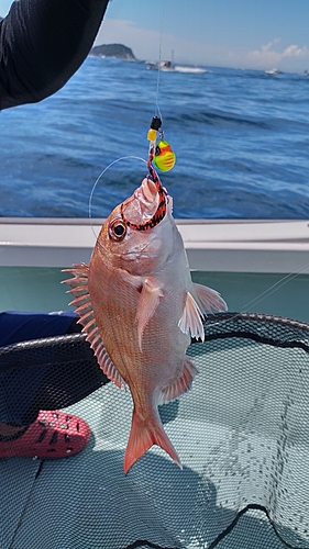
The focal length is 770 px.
* **longest extent of the fish at pixel (143, 310):** 27.9cm
* **the fishing lure at pixel (161, 147) - width:** 2.1cm
* **the fishing lure at pixel (161, 147) end-to-end length:** 5.5cm
